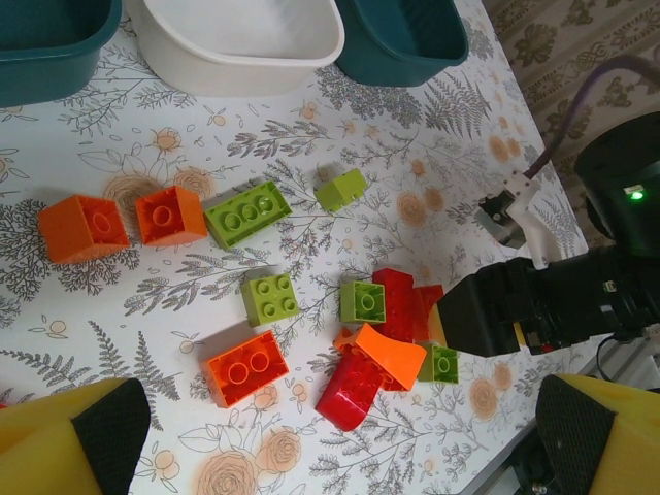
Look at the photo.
A card covers exactly one half of the image, left or right. Which half must it be if the part of the dark teal plastic tub located at <52, 38> is showing? Return JSON.
Answer: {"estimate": "right"}
If you cut the picture in two and binned the half without the part of the dark teal plastic tub located at <52, 38>, which half, left or right, did you bin? Return JSON.
Answer: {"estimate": "right"}
